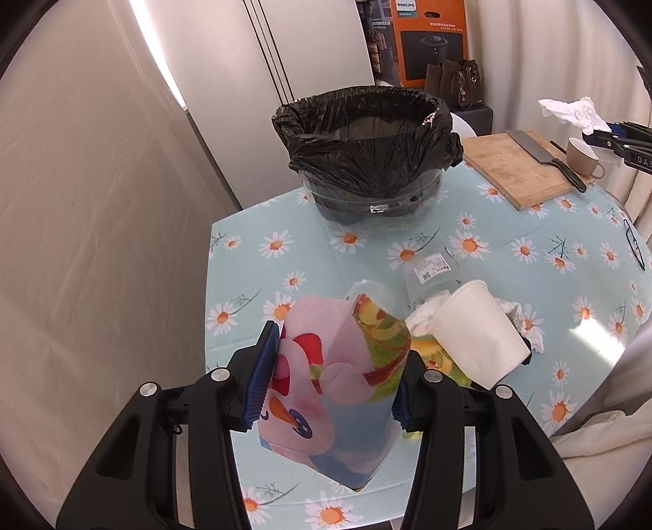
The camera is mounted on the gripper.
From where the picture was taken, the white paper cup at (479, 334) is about 182 mm away.
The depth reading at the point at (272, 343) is 100 mm.
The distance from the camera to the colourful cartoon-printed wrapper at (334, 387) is 81 mm.
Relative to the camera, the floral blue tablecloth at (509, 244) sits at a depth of 328 mm.
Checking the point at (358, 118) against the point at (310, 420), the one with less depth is the point at (310, 420).
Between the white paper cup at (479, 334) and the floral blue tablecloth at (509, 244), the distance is 239 mm.
